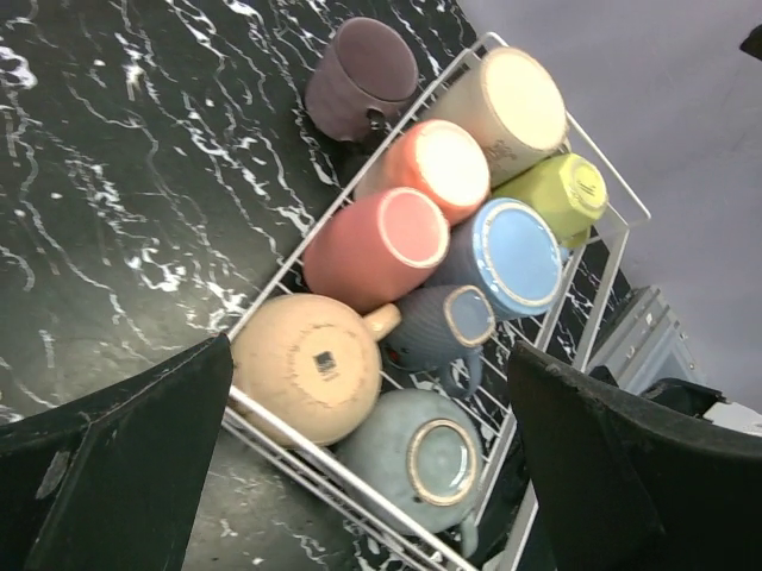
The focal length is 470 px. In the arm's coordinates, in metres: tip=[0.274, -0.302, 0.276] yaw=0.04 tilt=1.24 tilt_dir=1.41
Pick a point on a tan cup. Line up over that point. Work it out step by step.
Tan cup: at (305, 351)
Where the gripper would land: (247, 386)
Error right in the image ≈ 0.027 m
Error up in the image ≈ 0.020 m
Image right, in the arm's axes = (cos(yaw), sin(yaw)) = (cos(0.04), sin(0.04)) = (0.999, 0.040)
Image up, in the arm's axes = (-sin(yaw), cos(yaw)) = (-0.040, 0.999)
Move = error right × image right + error up × image up = 0.027 × (0.999, 0.040) + 0.020 × (-0.040, 0.999) = (0.026, 0.021) m
Target = tip + move = (0.274, -0.302) + (0.026, 0.021) = (0.300, -0.281) m
Length of the move = √(0.026² + 0.021²) = 0.033 m
Lined up before moving (within 0.02 m)? 0.033 ≥ 0.02, so no
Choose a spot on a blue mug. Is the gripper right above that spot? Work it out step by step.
Blue mug: at (504, 252)
Where the gripper would land: (247, 386)
Error right in the image ≈ 0.192 m
Error up in the image ≈ 0.114 m
Image right, in the arm's axes = (cos(yaw), sin(yaw)) = (cos(0.04), sin(0.04)) = (0.999, 0.040)
Image up, in the arm's axes = (-sin(yaw), cos(yaw)) = (-0.040, 0.999)
Move = error right × image right + error up × image up = 0.192 × (0.999, 0.040) + 0.114 × (-0.040, 0.999) = (0.187, 0.122) m
Target = tip + move = (0.274, -0.302) + (0.187, 0.122) = (0.461, -0.180) m
Length of the move = √(0.187² + 0.122²) = 0.223 m
Lined up (within 0.02 m)? 0.223 ≥ 0.02, so no
